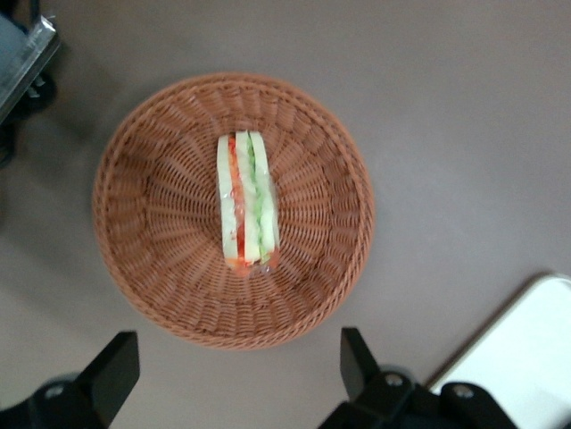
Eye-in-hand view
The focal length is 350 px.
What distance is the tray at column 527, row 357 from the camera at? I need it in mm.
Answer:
Roughly 447 millimeters.
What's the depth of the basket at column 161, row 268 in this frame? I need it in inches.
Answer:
Roughly 15.6 inches from the viewpoint.
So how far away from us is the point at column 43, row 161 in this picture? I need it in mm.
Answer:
About 401 millimeters.
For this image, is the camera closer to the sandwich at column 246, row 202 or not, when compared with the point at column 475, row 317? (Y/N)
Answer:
Y.
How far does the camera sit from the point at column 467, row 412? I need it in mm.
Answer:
Around 90 millimeters.
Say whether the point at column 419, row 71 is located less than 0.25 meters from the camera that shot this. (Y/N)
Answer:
N.
